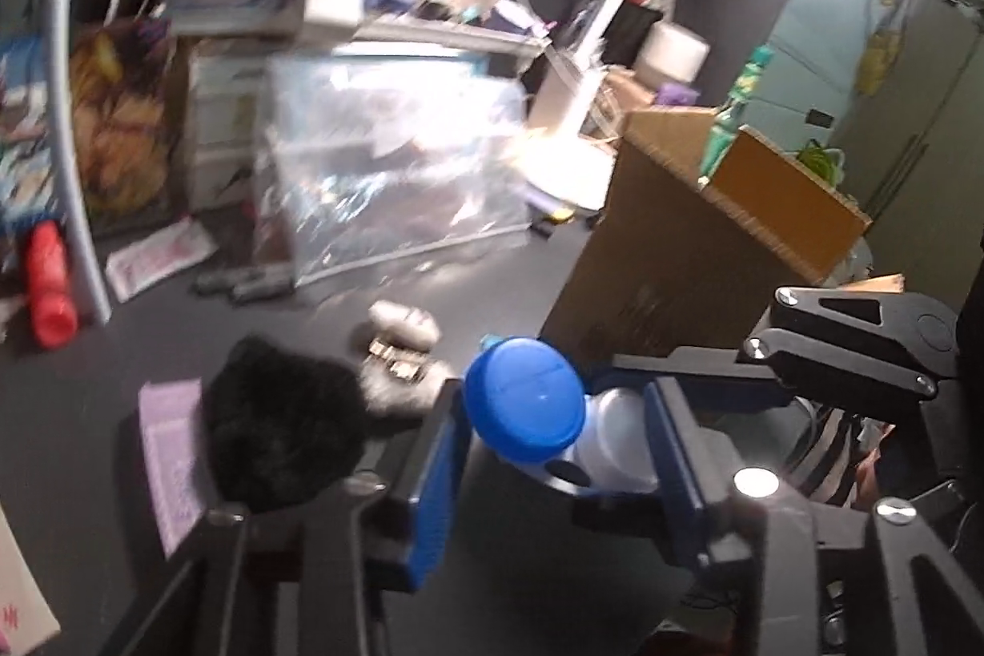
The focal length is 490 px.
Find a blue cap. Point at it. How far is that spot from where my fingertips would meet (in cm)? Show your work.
Where the fingertips would meet: at (557, 389), depth ≈ 13.1 cm
Blue cap: at (522, 393), depth ≈ 11.0 cm
Ahead = object depth − fingertip depth = 11.0 − 13.1 = -2.1 cm
Right of the fingertips ≈ -0.8 cm
Down from the fingertips ≈ -0.4 cm
Distance = √(ahead² + right² + down²) = √((-2.1)² + (-0.8)² + (-0.4)²) = 2.3 cm
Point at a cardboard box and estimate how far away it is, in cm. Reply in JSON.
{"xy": [682, 263], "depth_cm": 25.7}
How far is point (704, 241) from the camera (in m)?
0.24
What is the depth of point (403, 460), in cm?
8.6
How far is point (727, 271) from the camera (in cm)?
23.4
